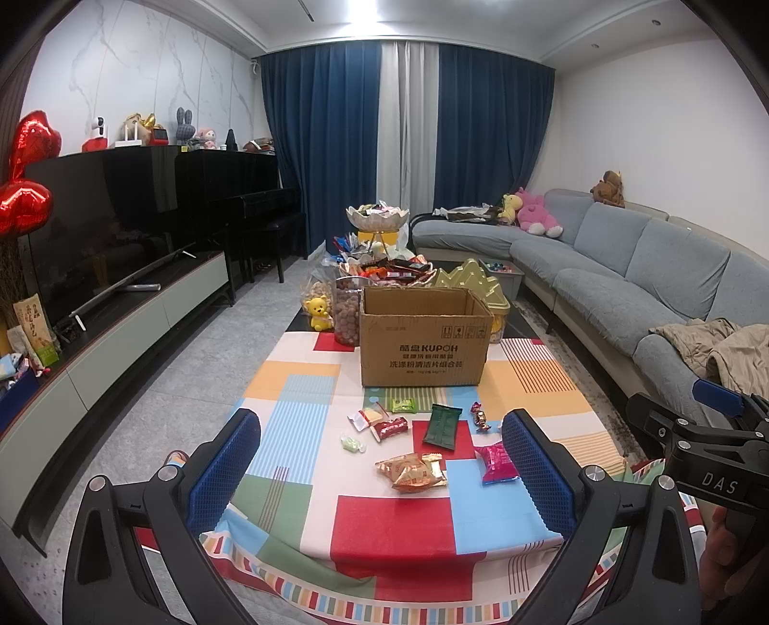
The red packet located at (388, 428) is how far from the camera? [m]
0.446m
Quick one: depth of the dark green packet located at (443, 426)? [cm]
45.8cm
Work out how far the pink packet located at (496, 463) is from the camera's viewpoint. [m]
0.365m
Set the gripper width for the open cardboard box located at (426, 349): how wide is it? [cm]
23.4cm
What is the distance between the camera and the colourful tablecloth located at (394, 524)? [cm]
31.3cm
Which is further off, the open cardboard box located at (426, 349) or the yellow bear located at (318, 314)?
the yellow bear
